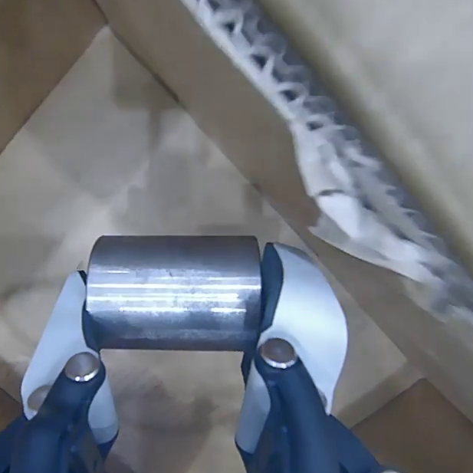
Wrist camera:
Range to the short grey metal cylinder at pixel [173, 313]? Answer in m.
~0.109 m.
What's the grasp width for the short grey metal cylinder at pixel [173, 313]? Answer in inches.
~1.4 in.
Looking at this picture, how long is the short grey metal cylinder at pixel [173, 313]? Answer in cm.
~5.1 cm.
